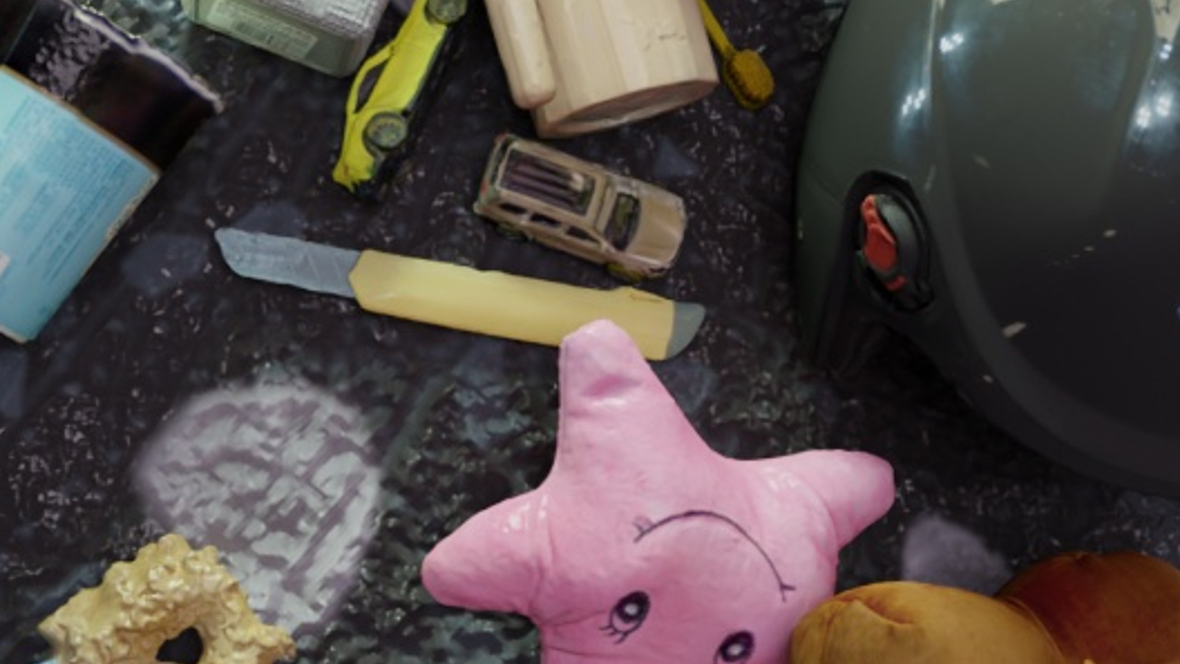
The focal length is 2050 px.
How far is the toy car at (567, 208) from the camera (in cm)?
85.7
